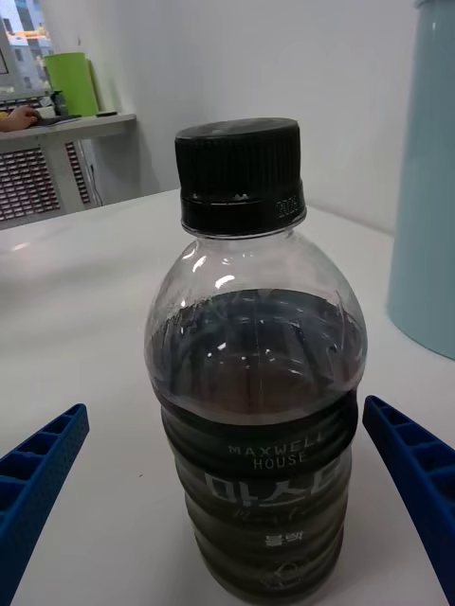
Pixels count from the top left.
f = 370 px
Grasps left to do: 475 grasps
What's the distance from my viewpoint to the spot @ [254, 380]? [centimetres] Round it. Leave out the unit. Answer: 9
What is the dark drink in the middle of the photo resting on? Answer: A white table
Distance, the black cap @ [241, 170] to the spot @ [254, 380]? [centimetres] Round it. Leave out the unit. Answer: 5
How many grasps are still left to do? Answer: There are 475 grasps left to do.
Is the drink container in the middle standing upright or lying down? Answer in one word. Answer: Upright
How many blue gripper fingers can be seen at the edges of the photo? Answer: Two
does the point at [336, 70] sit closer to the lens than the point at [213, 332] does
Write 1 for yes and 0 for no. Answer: 0
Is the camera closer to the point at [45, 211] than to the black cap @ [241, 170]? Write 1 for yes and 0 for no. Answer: 0
